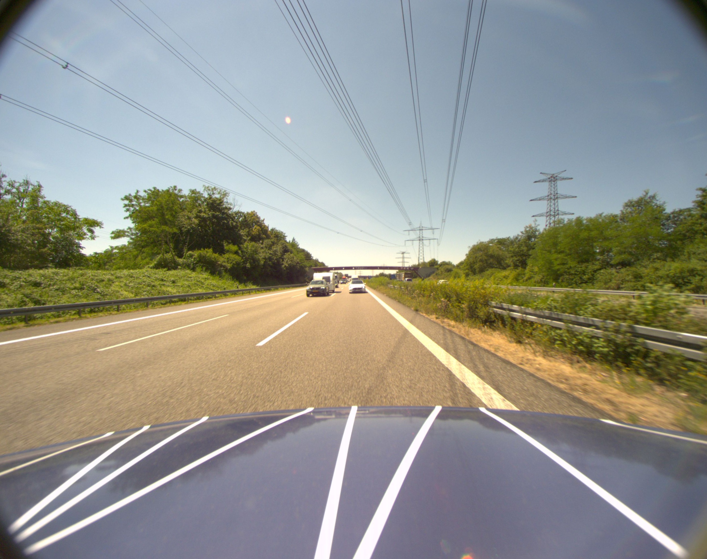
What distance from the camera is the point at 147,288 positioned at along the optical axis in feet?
66.7

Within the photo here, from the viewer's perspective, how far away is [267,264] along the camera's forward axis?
167ft

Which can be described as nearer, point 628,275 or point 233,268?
point 628,275

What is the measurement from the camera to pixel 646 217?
77.8 ft

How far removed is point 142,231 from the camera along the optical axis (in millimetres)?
35786

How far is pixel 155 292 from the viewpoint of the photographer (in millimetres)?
20655

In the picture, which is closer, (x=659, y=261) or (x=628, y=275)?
(x=659, y=261)

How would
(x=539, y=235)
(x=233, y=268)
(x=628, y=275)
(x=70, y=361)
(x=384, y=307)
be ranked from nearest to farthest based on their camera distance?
1. (x=70, y=361)
2. (x=384, y=307)
3. (x=628, y=275)
4. (x=233, y=268)
5. (x=539, y=235)

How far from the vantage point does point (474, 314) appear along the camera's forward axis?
8.07 metres

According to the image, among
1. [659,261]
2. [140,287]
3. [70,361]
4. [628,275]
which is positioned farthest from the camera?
[628,275]

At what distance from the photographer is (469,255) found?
63526 mm

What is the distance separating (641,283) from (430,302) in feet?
78.6

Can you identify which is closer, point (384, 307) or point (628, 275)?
point (384, 307)

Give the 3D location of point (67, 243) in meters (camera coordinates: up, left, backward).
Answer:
(3.20, 23.97, -20.70)

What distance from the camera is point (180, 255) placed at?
4009cm

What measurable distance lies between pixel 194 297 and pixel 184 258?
1744cm

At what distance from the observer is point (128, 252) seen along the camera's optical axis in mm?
37145

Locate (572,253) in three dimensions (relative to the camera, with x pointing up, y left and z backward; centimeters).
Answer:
(366, -2748, -3141)

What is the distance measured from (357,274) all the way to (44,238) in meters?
57.7

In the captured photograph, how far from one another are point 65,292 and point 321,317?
16486mm

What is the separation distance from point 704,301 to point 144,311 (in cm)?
3811

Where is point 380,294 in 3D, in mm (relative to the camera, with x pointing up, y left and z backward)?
(-1236, -2481, -24517)

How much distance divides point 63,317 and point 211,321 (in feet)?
29.7
